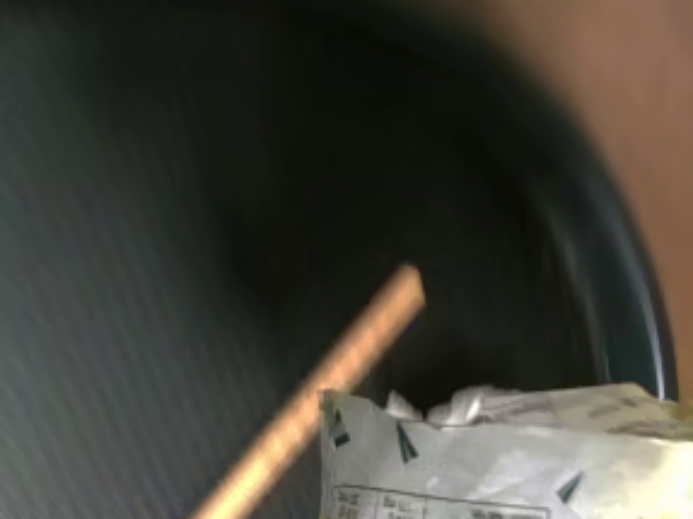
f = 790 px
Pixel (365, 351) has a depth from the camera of 0.245 metres.
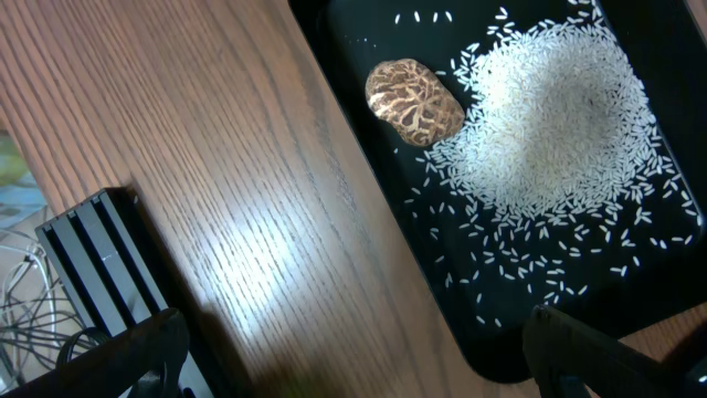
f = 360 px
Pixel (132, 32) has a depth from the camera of 0.253 metres.
